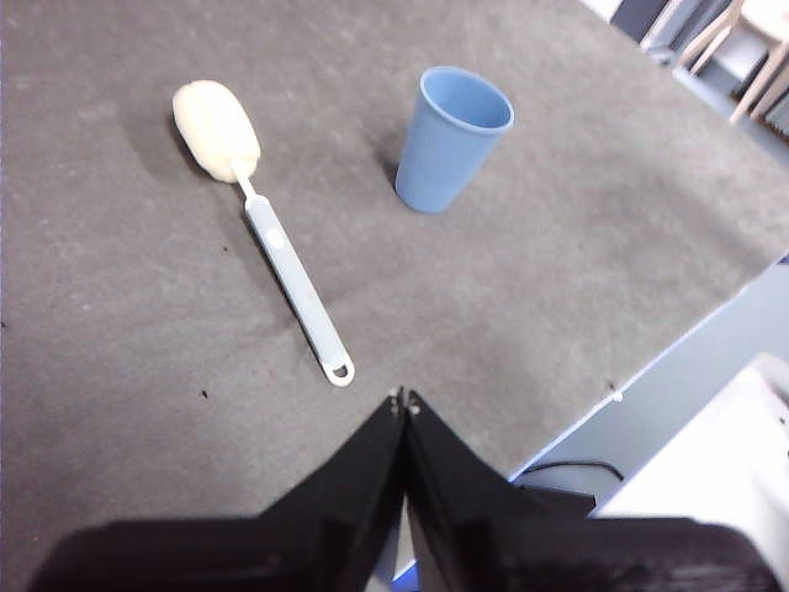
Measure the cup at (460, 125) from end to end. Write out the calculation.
True span ≈ 11.9 cm
Edge pixels: (439, 211), (473, 74)
Apparent span = √((473 − 439)² + (211 − 74)²) = 141 px
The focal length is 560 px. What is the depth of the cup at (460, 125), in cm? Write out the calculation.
Distance = focal length × true span ÷ apparent span = 560 × 11.9 ÷ 141 = 47.3 cm
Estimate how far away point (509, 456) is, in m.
0.396
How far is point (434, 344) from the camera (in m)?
0.433
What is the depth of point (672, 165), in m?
0.737
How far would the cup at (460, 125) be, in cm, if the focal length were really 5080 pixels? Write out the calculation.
Distance = focal length × true span ÷ apparent span = 5080 × 11.9 ÷ 141 = 428.7 cm
